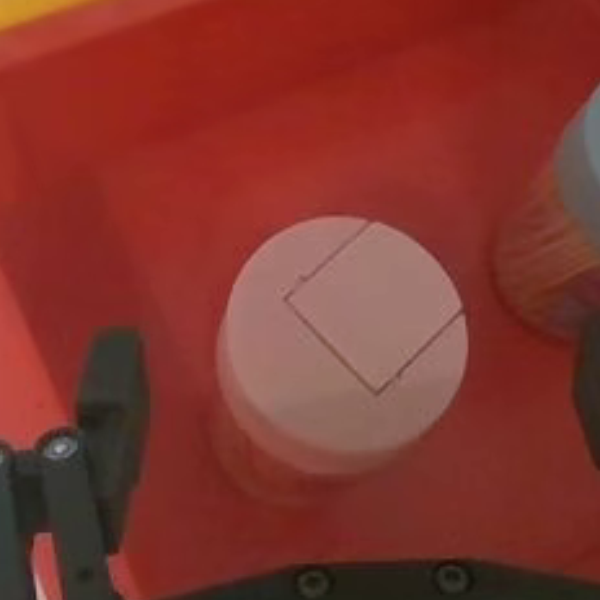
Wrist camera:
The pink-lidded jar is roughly 4.8 cm across.
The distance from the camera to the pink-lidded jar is 20.2 cm.
